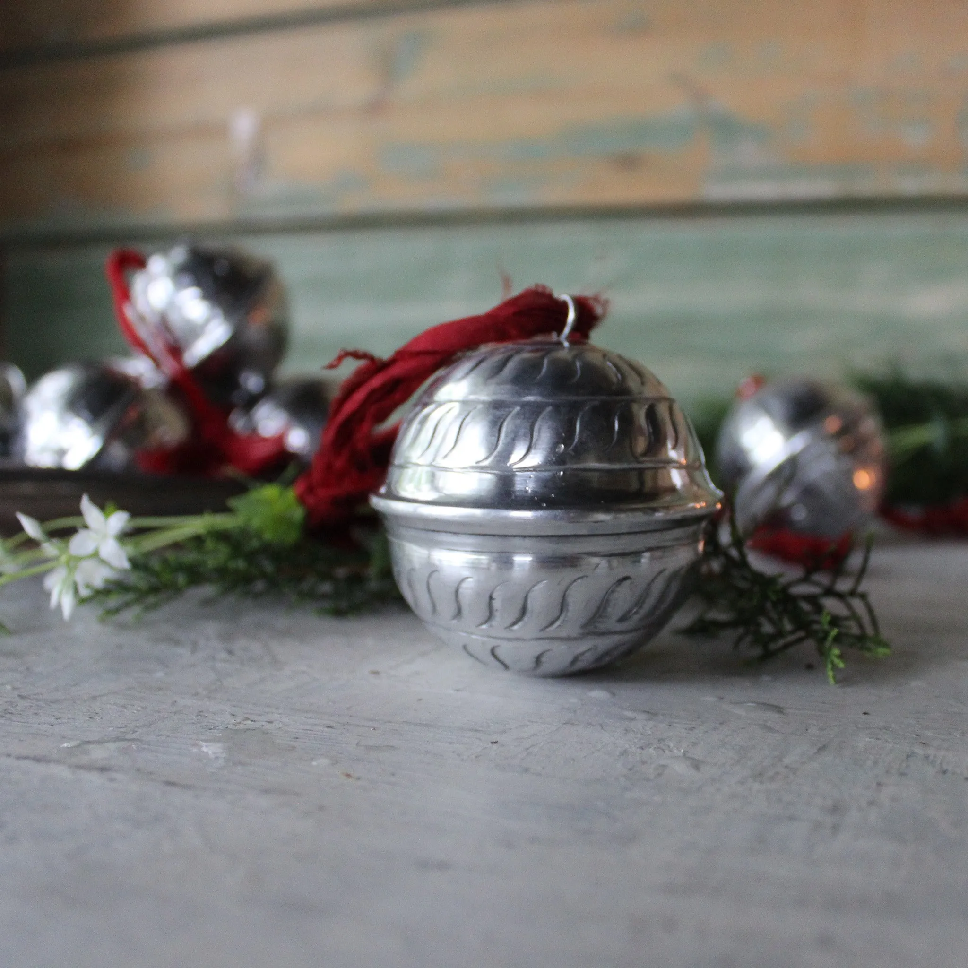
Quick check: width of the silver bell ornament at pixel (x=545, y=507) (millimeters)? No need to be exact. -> About 73 mm.
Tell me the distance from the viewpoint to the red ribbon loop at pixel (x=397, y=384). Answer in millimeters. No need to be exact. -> About 371 mm.
